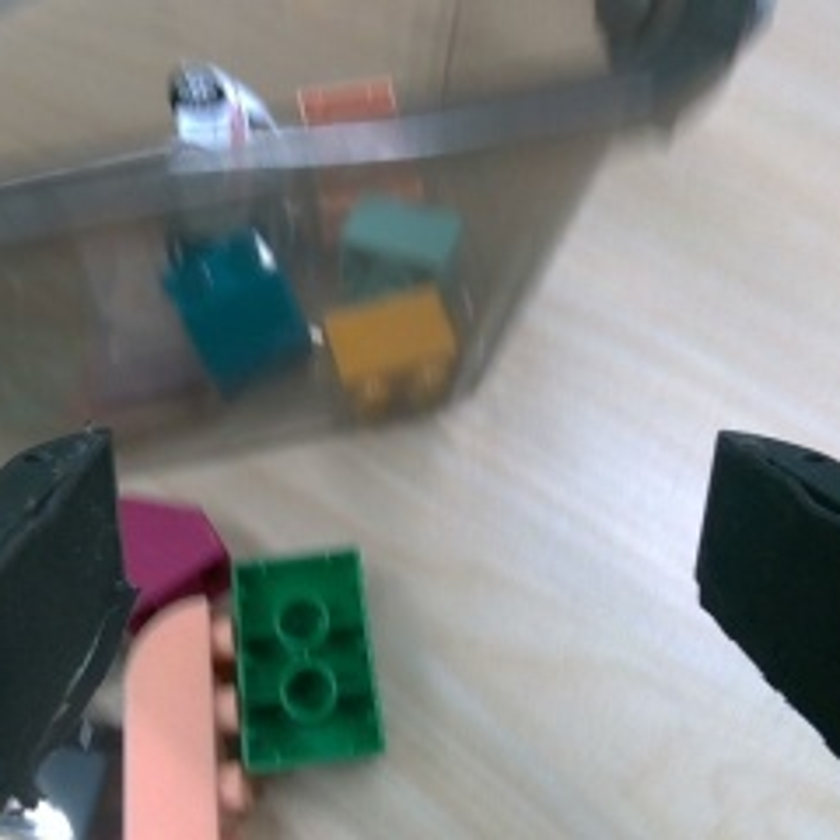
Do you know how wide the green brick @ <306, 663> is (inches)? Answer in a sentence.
From the image, the width of the green brick @ <306, 663> is estimated at 1.3 inches.
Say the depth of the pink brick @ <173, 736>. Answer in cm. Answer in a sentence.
From the viewpoint of this photo, the pink brick @ <173, 736> is 16.3 centimeters away.
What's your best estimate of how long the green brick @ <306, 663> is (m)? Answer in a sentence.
Tip to tip, the green brick @ <306, 663> measures about 0.047 meters.
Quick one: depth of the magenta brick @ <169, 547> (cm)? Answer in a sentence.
In this image, the depth of the magenta brick @ <169, 547> is roughly 18.2 centimeters.
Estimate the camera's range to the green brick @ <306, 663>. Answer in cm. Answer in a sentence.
The green brick @ <306, 663> lies at roughly 17.8 centimeters from the camera.
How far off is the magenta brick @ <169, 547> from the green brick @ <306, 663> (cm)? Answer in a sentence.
In the real scene, the green brick @ <306, 663> and the magenta brick @ <169, 547> are separated by 4.2 centimeters, point to point.
